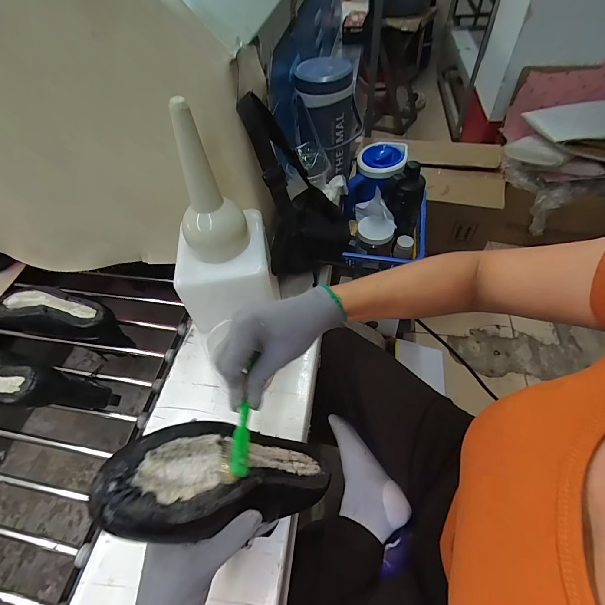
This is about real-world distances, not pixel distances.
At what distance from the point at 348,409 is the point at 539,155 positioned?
1366mm

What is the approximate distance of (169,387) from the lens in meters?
0.531

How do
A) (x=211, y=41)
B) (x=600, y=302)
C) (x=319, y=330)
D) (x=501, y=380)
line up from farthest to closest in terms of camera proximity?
(x=501, y=380) > (x=211, y=41) > (x=319, y=330) > (x=600, y=302)

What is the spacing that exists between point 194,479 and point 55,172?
528 mm

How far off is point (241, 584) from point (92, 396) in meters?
0.363

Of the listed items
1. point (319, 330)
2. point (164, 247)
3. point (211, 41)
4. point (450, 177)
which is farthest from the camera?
point (450, 177)

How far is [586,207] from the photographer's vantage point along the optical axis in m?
1.441

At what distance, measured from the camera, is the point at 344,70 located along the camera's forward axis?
64.5 centimetres

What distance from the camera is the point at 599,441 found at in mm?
200

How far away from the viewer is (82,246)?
0.613m

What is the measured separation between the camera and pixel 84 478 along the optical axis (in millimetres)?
644

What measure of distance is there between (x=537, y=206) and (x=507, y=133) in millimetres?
531

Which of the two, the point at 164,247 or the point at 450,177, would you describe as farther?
the point at 450,177

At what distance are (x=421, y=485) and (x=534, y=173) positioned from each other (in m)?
1.541

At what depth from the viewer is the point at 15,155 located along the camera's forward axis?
50.0cm

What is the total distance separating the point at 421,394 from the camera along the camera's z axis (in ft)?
2.011

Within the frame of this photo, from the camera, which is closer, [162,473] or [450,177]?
[162,473]

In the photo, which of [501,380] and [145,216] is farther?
[501,380]

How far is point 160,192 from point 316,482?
18.72 inches

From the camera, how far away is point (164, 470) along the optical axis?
9.85 inches

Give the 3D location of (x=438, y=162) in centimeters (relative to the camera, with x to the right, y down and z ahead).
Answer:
(48.0, -49.0, 116.9)

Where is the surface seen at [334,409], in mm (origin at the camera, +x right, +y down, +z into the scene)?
(66, 217, 676)

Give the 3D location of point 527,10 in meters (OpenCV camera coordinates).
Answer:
(0.939, -1.217, 1.385)
